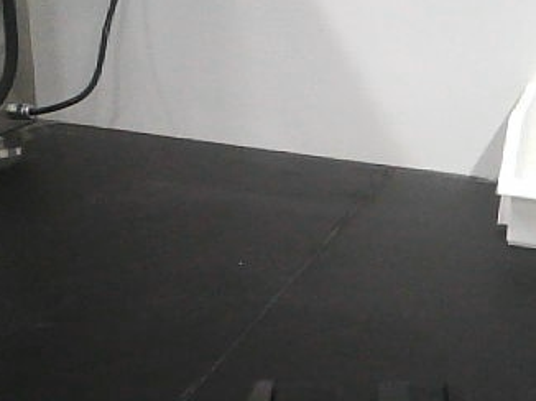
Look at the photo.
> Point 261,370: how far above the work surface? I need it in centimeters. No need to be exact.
about 0 cm
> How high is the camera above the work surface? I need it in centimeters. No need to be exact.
about 26 cm
